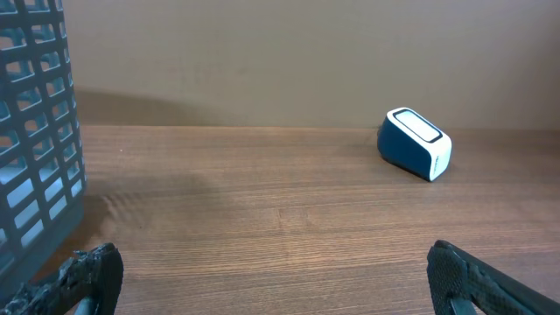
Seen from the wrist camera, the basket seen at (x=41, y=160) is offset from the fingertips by 21.9 cm left.
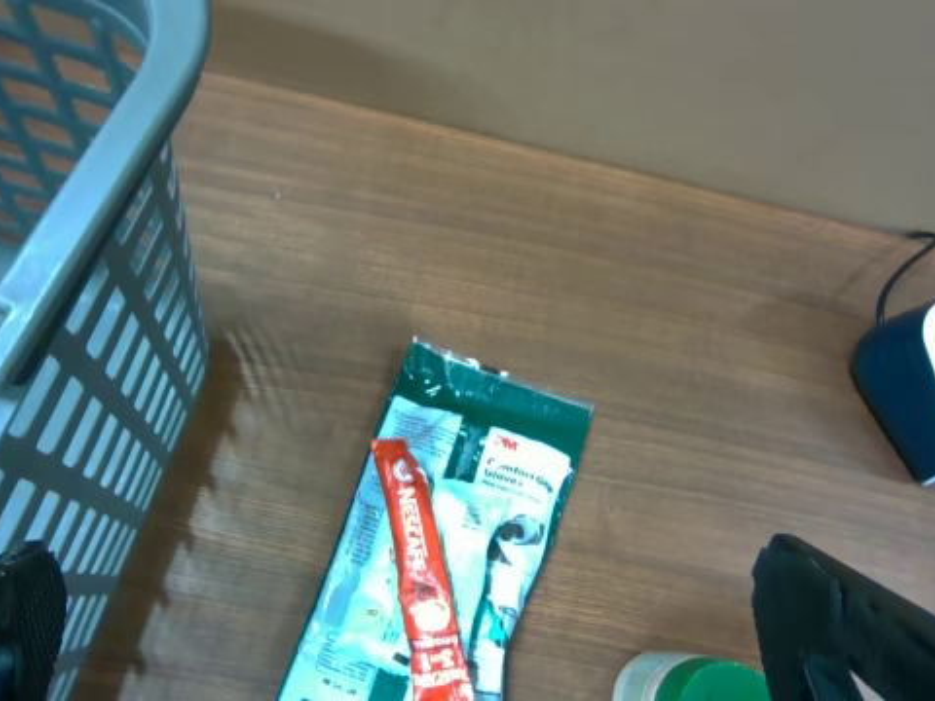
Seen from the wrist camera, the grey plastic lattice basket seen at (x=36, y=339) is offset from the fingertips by 9.9 cm left.
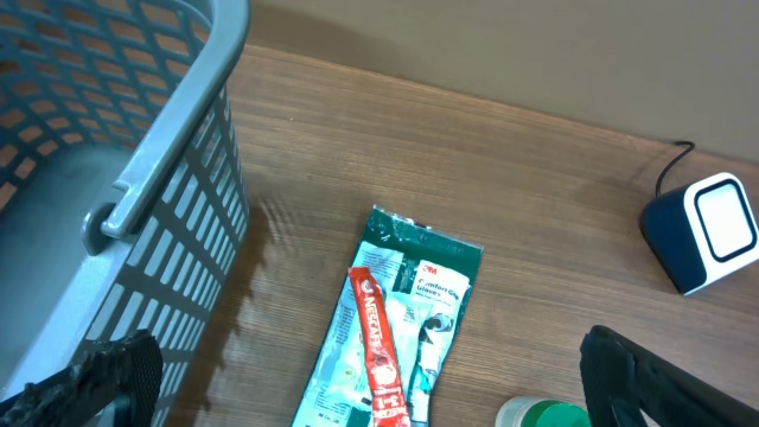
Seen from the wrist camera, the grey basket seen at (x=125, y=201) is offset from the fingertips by 10.5 cm left.
